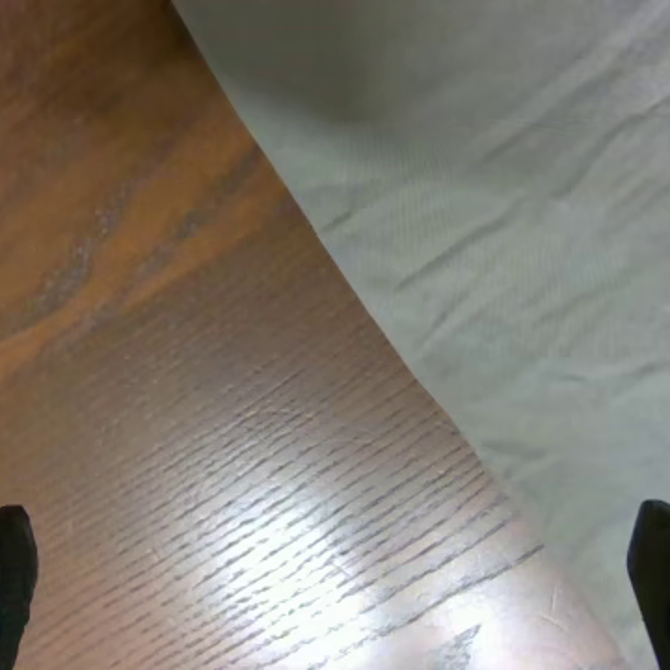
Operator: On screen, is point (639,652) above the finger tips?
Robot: No.
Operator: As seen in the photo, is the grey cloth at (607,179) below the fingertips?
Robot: No.
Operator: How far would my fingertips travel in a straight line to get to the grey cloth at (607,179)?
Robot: 0.156 meters.
